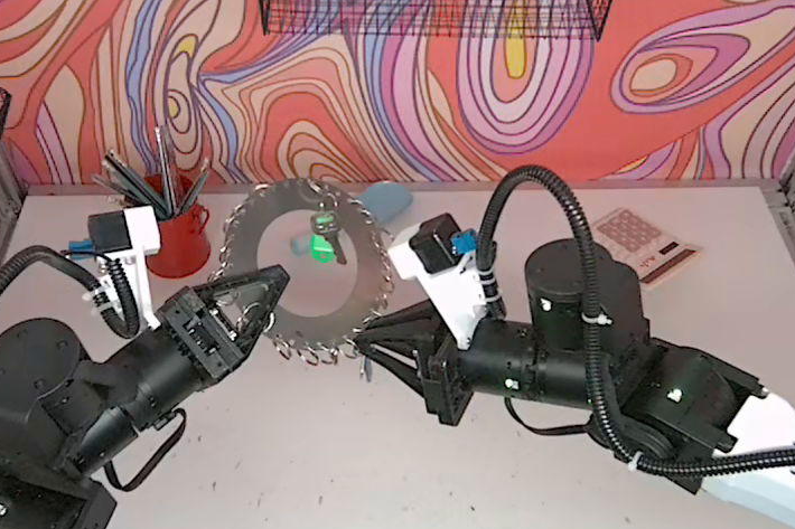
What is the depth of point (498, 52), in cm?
112.4
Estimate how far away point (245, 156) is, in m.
1.244
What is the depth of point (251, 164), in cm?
125.0
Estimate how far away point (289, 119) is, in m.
1.191
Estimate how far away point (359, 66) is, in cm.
113.9
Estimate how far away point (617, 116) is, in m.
1.201
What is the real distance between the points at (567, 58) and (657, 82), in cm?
14.5
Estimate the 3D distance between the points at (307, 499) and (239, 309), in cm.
38.3
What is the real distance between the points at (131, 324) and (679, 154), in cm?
97.3
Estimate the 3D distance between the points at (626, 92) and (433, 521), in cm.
66.1
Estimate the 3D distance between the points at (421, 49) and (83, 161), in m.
0.538
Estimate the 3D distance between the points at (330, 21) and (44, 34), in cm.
37.7
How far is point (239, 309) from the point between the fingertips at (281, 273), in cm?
4.4
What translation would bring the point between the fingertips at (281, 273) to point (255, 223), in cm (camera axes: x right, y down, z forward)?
-2.2, -4.0, 1.2
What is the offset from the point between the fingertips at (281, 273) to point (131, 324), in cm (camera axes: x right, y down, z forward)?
-9.2, 3.4, -8.2
